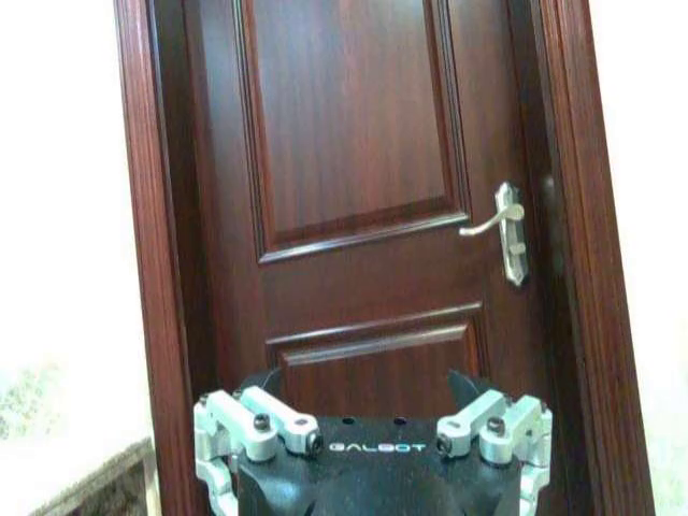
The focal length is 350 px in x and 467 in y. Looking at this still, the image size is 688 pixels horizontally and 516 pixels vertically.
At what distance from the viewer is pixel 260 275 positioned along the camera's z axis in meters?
0.756

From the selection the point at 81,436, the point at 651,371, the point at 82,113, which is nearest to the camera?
the point at 651,371

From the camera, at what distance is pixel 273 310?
750 millimetres

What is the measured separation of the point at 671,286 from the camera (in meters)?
0.551

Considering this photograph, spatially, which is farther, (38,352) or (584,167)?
(38,352)

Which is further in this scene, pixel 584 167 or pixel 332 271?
pixel 332 271

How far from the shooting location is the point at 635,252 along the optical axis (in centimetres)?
55.9

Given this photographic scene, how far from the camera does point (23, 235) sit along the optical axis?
72.9cm

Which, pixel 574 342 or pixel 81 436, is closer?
pixel 574 342

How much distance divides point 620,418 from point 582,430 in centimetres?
5.8

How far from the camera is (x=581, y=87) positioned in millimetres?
559

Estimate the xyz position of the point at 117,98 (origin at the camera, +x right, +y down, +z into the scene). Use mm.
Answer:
(-477, -251, 706)

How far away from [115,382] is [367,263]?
0.527m

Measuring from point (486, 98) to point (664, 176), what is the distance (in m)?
0.306

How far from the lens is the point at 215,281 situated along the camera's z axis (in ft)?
2.521

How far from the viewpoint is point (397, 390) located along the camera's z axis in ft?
2.332

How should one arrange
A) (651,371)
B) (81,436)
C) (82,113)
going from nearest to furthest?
(651,371) < (81,436) < (82,113)

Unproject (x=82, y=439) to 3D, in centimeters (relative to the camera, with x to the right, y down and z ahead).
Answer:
(-51.0, 25.4, 65.3)

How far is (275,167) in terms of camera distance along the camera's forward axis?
0.757 m

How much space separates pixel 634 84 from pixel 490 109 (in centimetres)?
22.4

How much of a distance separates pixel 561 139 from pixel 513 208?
0.115 metres

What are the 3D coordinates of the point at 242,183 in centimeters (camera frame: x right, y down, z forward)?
(-23.8, -13.0, 76.6)

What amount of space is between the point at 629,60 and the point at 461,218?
323 mm
